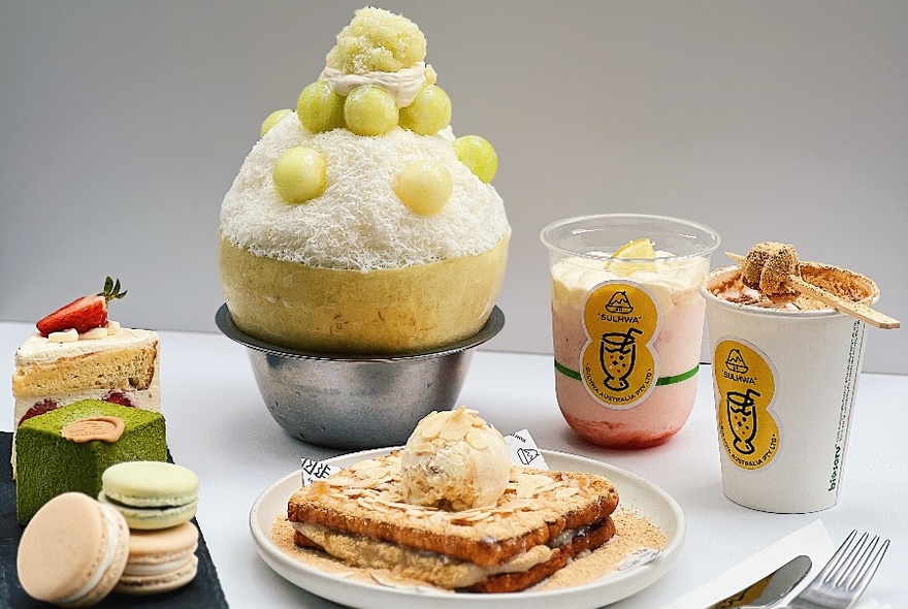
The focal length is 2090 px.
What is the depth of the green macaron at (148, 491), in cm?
92.7
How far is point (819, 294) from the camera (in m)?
0.994
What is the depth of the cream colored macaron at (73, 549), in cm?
90.8
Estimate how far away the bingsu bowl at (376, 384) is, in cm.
108.6
